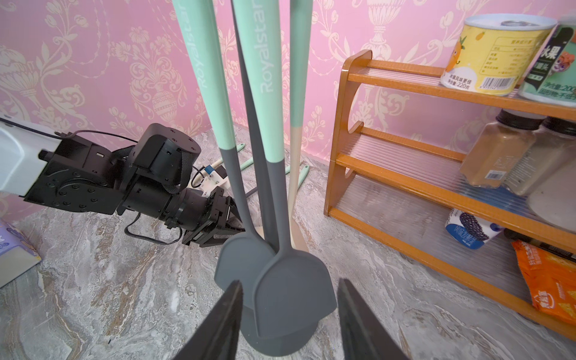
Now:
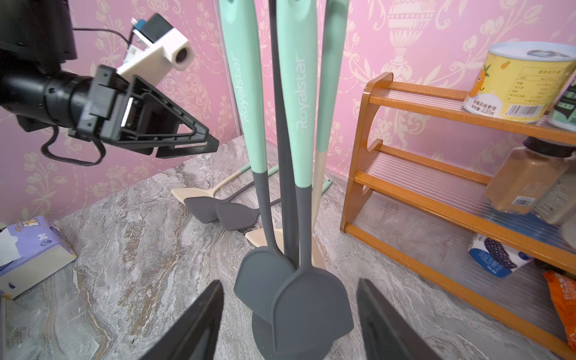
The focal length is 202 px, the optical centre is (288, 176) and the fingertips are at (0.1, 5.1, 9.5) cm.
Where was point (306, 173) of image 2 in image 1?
[277, 146]
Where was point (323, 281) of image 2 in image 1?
[304, 263]
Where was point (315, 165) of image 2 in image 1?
[291, 142]
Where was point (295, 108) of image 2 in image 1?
[257, 68]
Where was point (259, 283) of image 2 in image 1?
[240, 270]
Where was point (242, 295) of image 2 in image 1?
[222, 284]
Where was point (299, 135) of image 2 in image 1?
[264, 100]
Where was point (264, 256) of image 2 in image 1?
[243, 242]
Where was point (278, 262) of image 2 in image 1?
[258, 247]
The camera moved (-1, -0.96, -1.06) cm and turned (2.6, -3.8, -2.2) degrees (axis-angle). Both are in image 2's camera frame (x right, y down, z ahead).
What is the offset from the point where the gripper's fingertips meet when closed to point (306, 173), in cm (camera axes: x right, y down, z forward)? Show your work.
Same point in image 1: (277, 146)
Lens distortion: small, but non-square pixels can throw off triangulation
Estimated depth ≈ 13.1 cm
Right of the camera = (x − centre x) × depth / focal length = (306 − 288) × 13.1 / 202 = 1.2 cm
Down from the camera = (y − centre y) × depth / focal length = (173 − 176) × 13.1 / 202 = -0.2 cm
From the fingertips = (right, down, depth) − fingertips = (1.2, -0.2, 13.1) − (0.1, 5.1, 9.5) = (1.1, -5.3, 3.6) cm
Is that point where the fingertips would close? no
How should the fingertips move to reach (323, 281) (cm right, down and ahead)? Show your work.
Same point in image 1: (304, 263)
Lens distortion: small
Without the rotation = (304, 263) rotated by (-2.6, 3.8, 2.2) degrees = (314, 276)
Disparity in x = 314 − 323 = -9 px, too small to triangulate
Estimated depth ≈ 21.2 cm
Right of the camera ≈ 3.7 cm
Down from the camera ≈ 10.2 cm
From the fingertips = (right, down, depth) − fingertips = (3.7, 10.2, 21.2) − (0.1, 5.1, 9.5) = (3.6, 5.1, 11.7) cm
Is that point where the fingertips would close? no
